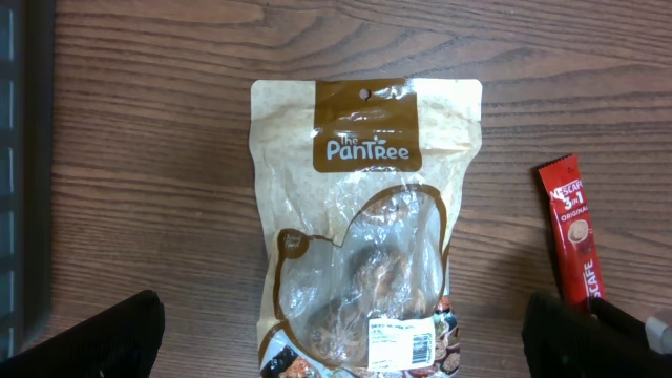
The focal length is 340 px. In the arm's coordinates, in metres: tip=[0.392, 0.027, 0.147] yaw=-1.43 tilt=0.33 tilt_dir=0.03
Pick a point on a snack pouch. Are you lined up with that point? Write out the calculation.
Snack pouch: pixel (361, 231)
Where the gripper would land: (328, 215)
Offset right in the picture ~ 0.022 m
Offset up in the picture ~ -0.011 m
Picture right, in the arm's axes = (cos(yaw), sin(yaw)) = (cos(-1.43), sin(-1.43)) = (0.140, -0.990)
Picture up, in the arm's axes = (-sin(yaw), cos(yaw)) = (0.990, 0.140)
Move = offset right * picture right + offset up * picture up = 0.022 * (0.140, -0.990) + (-0.011) * (0.990, 0.140) = (-0.008, -0.023) m
Target = tip + move = (0.392, 0.027) + (-0.008, -0.023) = (0.384, 0.004) m
Length of the move = sqrt((-0.008)**2 + (-0.023)**2) = 0.024 m
Lined up (within 0.02 m)? 0.024 >= 0.02, so no
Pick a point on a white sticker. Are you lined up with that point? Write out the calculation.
White sticker: pixel (404, 338)
Where the gripper would land: (328, 215)
Offset right in the picture ~ 0.052 m
Offset up in the picture ~ -0.087 m
Picture right, in the arm's axes = (cos(yaw), sin(yaw)) = (cos(-1.43), sin(-1.43)) = (0.140, -0.990)
Picture up, in the arm's axes = (-sin(yaw), cos(yaw)) = (0.990, 0.140)
Move = offset right * picture right + offset up * picture up = 0.052 * (0.140, -0.990) + (-0.087) * (0.990, 0.140) = (-0.079, -0.064) m
Target = tip + move = (0.392, 0.027) + (-0.079, -0.064) = (0.313, -0.037) m
Length of the move = sqrt((-0.079)**2 + (-0.064)**2) = 0.102 m
Lined up (within 0.02 m)? 0.102 >= 0.02, so no
